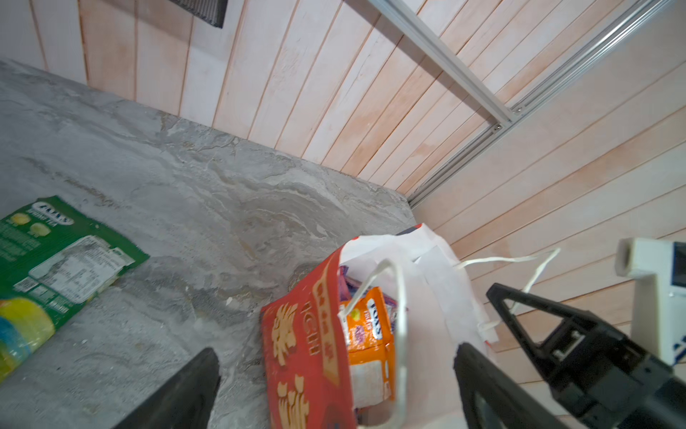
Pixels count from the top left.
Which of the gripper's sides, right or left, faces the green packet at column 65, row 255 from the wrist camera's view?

left

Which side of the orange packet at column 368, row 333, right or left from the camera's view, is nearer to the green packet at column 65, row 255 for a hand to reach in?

left

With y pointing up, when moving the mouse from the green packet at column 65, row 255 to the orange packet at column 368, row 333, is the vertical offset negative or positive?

negative

